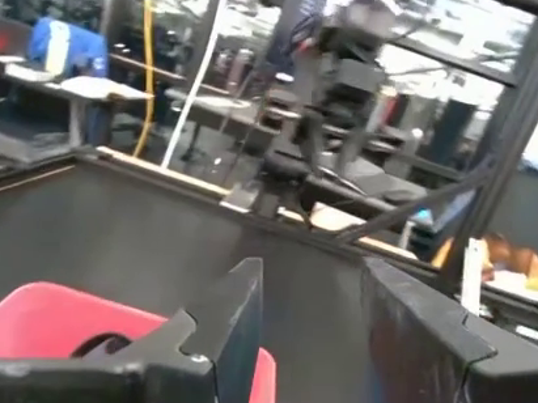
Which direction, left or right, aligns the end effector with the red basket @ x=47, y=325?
I'd say left.
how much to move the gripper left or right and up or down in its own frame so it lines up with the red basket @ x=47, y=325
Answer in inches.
Move the gripper 6.9 in to the left and 5.2 in down.
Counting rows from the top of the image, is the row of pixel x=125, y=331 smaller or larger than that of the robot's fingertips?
The row number is larger for pixel x=125, y=331.
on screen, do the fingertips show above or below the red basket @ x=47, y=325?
The fingertips appear above the red basket @ x=47, y=325 in the image.
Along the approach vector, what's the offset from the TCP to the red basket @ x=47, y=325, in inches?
About 6.4 in.
